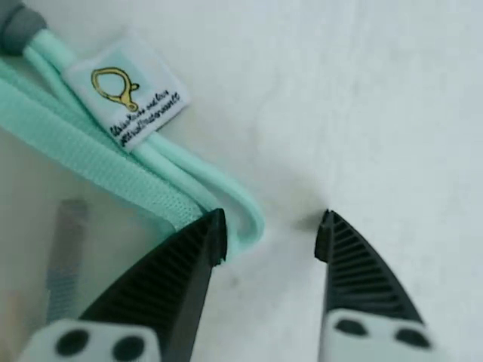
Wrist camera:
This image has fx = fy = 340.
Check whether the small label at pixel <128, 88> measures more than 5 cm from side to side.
No
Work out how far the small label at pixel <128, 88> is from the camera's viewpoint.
Close to 12.9 cm.
